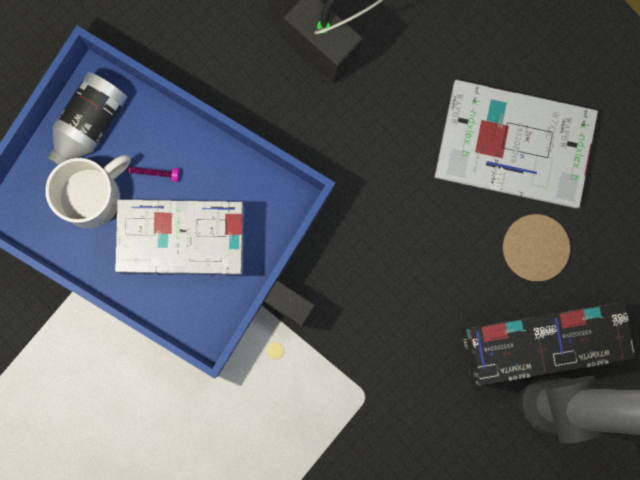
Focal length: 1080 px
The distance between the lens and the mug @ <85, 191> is one hundred forty-seven centimetres.
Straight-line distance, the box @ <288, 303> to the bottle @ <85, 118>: thirty-six centimetres.
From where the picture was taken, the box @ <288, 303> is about one hundred forty centimetres away.
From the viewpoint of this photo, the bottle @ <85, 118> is one hundred forty-two centimetres away.
